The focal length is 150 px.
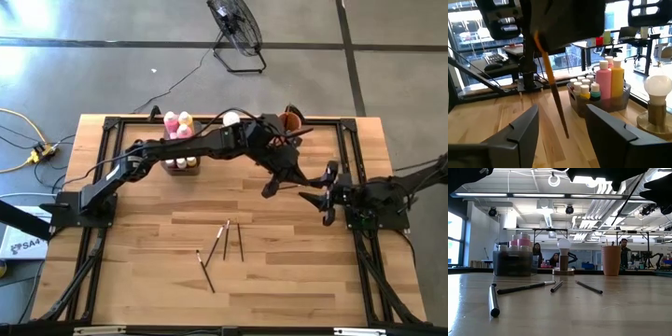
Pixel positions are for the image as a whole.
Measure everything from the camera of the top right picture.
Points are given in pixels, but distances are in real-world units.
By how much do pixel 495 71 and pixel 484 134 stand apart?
60.4cm

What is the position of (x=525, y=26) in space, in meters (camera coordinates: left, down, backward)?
(0.041, -0.067, -0.173)

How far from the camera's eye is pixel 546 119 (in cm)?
51.2

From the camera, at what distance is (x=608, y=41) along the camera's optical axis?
241.8 centimetres

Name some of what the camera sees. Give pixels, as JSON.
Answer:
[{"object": "thin paintbrush", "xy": [552, 88]}]

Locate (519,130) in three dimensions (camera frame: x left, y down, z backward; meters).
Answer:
(0.018, 0.020, -0.066)

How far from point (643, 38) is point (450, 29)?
12.293ft

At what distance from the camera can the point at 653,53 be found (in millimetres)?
3738

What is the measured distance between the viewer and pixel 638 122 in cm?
43.5

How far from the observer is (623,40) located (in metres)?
2.533

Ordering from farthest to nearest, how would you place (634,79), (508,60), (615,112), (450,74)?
(634,79), (508,60), (450,74), (615,112)

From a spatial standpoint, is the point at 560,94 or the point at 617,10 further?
the point at 617,10

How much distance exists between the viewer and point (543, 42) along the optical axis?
8.9cm

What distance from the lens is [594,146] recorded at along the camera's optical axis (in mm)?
93

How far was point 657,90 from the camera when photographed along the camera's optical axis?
37.0 centimetres

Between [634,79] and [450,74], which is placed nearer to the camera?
[450,74]

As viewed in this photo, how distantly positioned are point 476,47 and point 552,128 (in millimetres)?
3504

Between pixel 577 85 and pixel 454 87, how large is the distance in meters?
0.552
